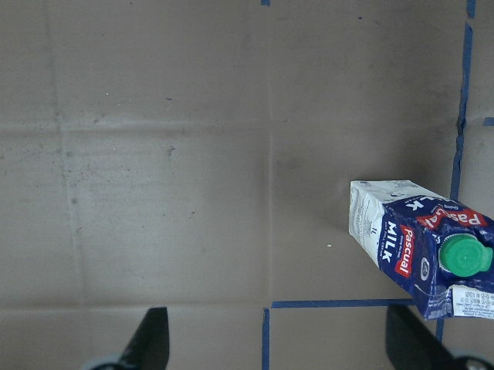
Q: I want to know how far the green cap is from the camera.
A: 10.4 inches
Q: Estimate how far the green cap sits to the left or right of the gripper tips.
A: right 5.8 inches
